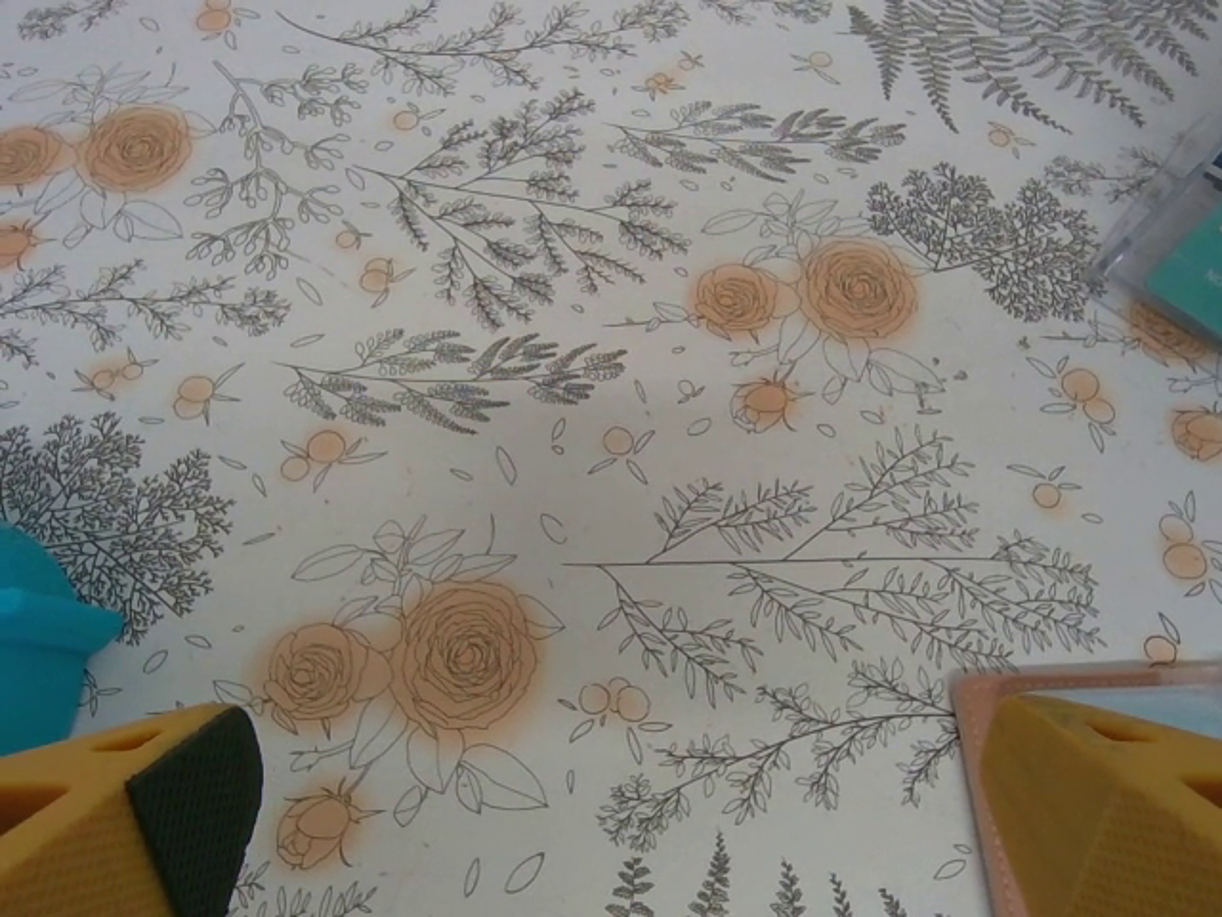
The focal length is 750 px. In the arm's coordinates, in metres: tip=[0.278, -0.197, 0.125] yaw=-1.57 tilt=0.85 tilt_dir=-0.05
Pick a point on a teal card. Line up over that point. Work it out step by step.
Teal card: at (1186, 277)
Going straight down, the gripper lands at: (600, 761)
Error right in the image ~ 0.190 m
Error up in the image ~ 0.141 m
Image right, in the arm's axes = (cos(yaw), sin(yaw)) = (cos(-1.57), sin(-1.57)) = (0.001, -1.000)
Image up, in the arm's axes = (-sin(yaw), cos(yaw)) = (1.000, 0.001)
Move = error right * image right + error up * image up = 0.190 * (0.001, -1.000) + 0.141 * (1.000, 0.001) = (0.141, -0.190) m
Target = tip + move = (0.278, -0.197) + (0.141, -0.190) = (0.419, -0.387) m
Length of the move = sqrt(0.141**2 + (-0.190)**2) = 0.237 m
Lined up before moving (within 0.02 m)? 0.237 >= 0.02, so no
